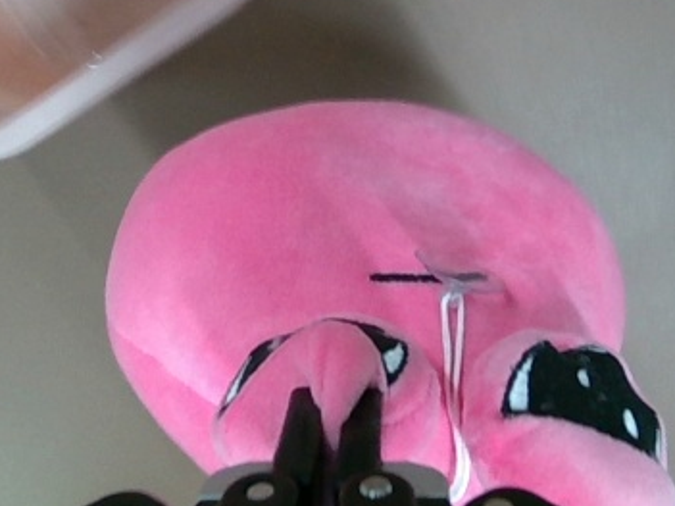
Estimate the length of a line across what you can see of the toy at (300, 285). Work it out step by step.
Physical span ≈ 14.6 cm
Opposite edges: (114, 251), (619, 345)
Span in the image = sqrt((619 - 114)^2 + (345 - 251)^2) = 514 px
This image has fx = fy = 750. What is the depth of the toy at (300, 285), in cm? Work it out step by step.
Distance = focal length * physical span / span in the image = 750 * 14.6 / 514 = 21.3 cm
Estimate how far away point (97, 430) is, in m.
0.547
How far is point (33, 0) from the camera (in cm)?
48.2
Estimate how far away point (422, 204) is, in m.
0.210
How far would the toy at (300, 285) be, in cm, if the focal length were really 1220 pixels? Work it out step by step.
Distance = focal length * physical span / span in the image = 1220 * 14.6 / 514 = 34.7 cm
